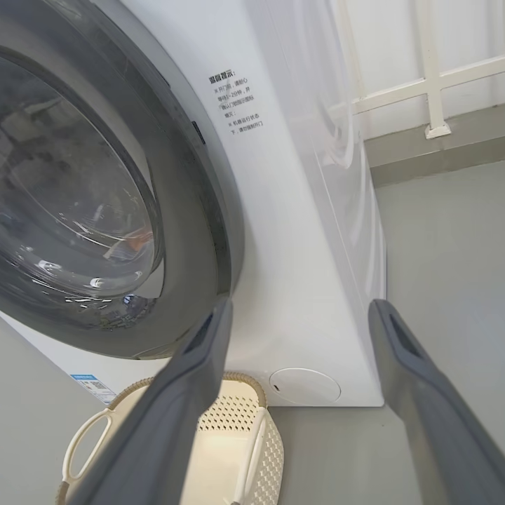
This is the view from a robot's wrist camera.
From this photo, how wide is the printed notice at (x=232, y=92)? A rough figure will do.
around 0.03 m
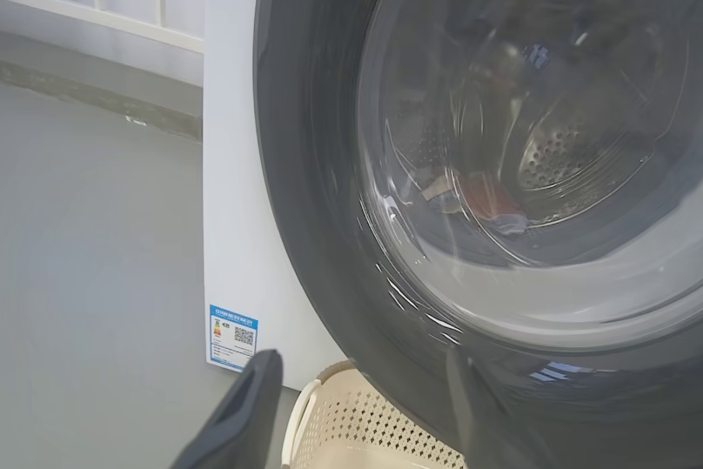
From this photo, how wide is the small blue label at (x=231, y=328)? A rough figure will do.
around 0.07 m
